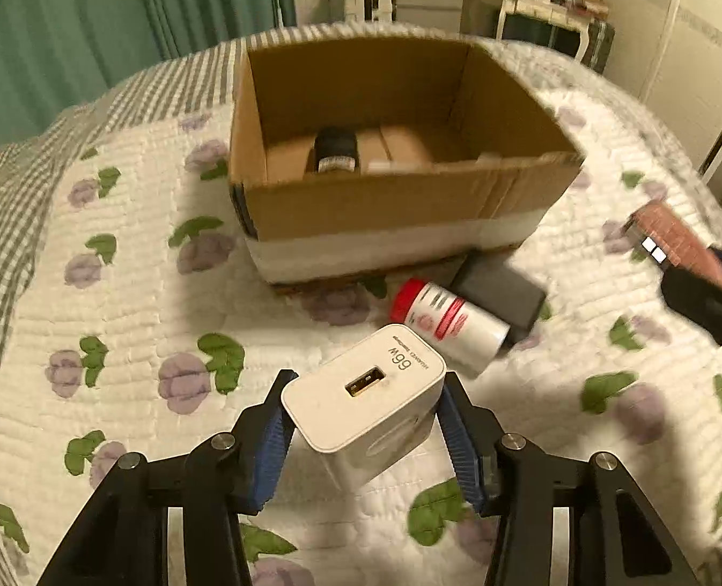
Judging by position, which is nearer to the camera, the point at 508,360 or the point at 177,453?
the point at 177,453

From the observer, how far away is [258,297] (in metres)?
0.228

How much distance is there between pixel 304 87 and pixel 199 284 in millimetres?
199

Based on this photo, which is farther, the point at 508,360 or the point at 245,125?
the point at 508,360

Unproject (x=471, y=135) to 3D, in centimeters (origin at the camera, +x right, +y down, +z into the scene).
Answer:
(11.3, -16.2, 29.7)

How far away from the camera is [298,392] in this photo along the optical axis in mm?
94

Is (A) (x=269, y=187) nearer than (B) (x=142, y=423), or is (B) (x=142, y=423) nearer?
(A) (x=269, y=187)

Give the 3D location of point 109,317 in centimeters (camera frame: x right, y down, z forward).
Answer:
(-21.2, 2.0, 21.9)

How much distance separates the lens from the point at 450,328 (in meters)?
0.203

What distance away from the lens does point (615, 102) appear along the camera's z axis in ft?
1.095

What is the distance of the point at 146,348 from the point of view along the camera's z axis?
0.677ft

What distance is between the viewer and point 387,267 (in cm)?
22.3

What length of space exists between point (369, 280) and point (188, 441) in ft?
0.556

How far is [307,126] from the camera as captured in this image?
0.301m

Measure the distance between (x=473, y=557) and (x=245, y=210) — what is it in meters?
0.208

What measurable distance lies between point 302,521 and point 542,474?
13.4 cm

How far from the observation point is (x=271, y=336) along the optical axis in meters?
0.214

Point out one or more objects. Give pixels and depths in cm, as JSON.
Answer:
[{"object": "dark grey block", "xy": [503, 284], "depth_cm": 21.1}, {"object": "red-and-white bottle", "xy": [449, 322], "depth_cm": 20.4}, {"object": "dark bottle", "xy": [336, 150], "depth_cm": 26.2}, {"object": "cardboard box", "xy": [380, 195], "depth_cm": 15.9}]
